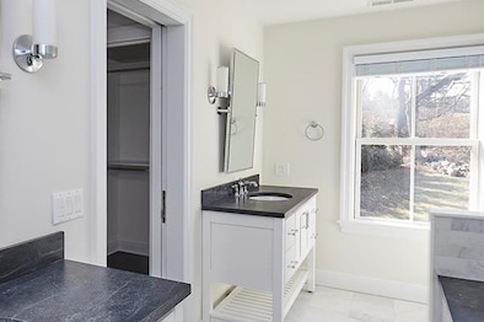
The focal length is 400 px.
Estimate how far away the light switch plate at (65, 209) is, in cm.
150.8
